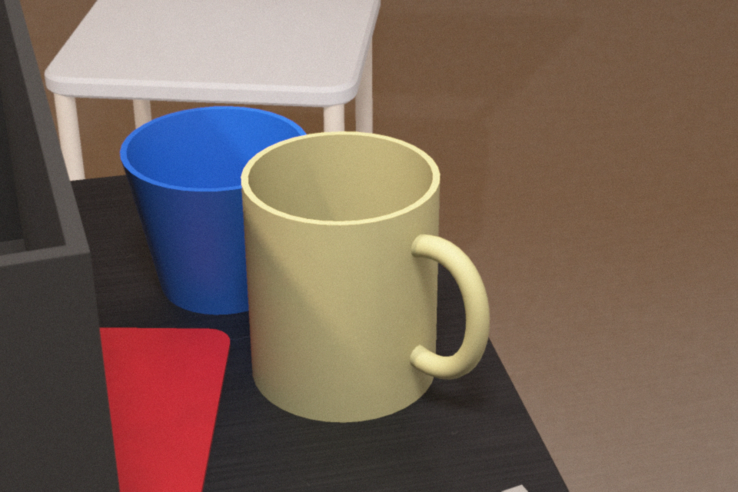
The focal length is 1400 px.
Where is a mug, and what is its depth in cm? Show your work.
Position in the image: (350, 277)
Edges: (358, 132), (375, 418)
Size in pixels = √((375 − 358)² + (418 − 132)²) = 287 px
Physical size ≈ 13.0 cm
Distance from the camera = focal length × physical size ÷ size in pixels = 1400 × 13.0 ÷ 287 = 63.4 cm
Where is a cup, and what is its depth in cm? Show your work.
Position in the image: (199, 217)
Edges: (163, 293), (224, 107)
Size in pixels = √((224 − 163)² + (293 − 107)²) = 196 px
Physical size ≈ 10.1 cm
Distance from the camera = focal length × physical size ÷ size in pixels = 1400 × 10.1 ÷ 196 = 72.1 cm
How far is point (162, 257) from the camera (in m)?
0.69
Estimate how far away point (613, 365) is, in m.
2.13
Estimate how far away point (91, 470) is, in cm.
35.4
